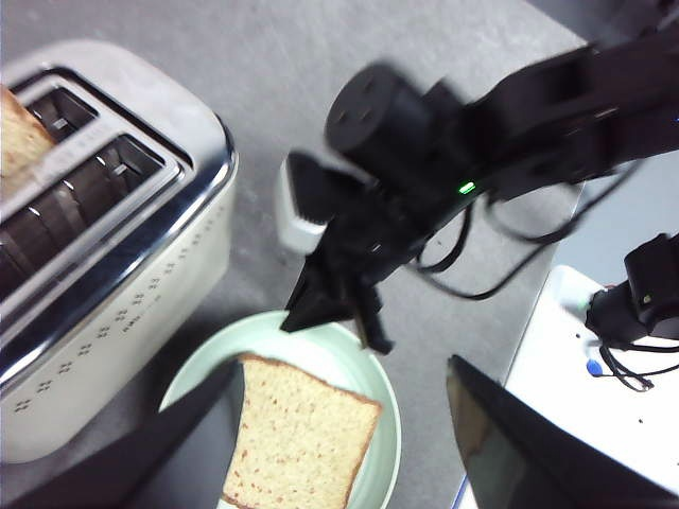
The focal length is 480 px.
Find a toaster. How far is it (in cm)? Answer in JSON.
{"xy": [117, 230], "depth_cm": 27.6}
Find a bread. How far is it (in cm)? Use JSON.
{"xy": [305, 432], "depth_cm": 40.3}
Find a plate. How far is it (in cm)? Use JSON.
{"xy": [326, 350], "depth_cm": 45.0}
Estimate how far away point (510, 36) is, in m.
0.779
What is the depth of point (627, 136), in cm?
23.9
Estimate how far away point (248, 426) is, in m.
0.395
